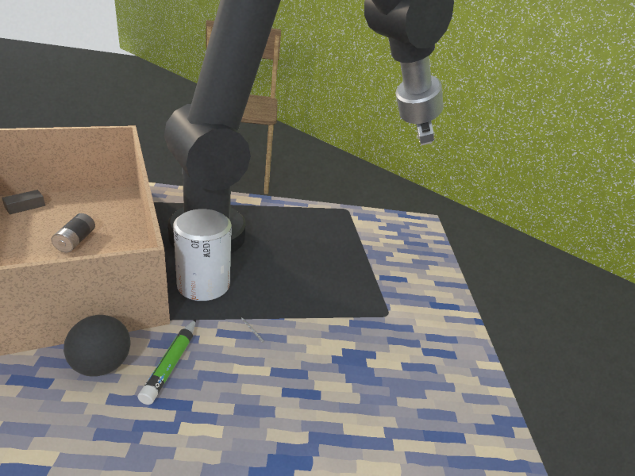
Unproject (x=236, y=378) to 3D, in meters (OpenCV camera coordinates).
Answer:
(-0.095, 0.165, 0.525)

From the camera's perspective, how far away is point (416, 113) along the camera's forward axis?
80.3cm

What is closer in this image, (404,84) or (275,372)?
(275,372)

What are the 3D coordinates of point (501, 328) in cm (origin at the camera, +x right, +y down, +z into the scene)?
(80.8, 40.0, 197.0)

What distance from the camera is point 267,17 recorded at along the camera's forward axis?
56.7 cm

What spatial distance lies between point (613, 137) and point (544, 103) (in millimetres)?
379

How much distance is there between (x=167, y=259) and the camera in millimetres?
687

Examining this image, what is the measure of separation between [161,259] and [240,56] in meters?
0.276

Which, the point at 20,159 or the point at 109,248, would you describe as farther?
the point at 20,159

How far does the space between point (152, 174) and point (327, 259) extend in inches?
89.04

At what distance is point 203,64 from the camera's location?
0.596m

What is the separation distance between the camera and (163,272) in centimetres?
53.1

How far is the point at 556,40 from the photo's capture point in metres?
2.250

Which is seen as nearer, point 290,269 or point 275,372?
point 275,372

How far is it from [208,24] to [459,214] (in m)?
1.853

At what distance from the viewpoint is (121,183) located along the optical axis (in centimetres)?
83.6

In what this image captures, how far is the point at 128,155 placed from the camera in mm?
811

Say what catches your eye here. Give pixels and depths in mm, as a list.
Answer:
- block (23, 201): 730 mm
- can (202, 254): 572 mm
- battery (73, 232): 661 mm
- ball (97, 345): 468 mm
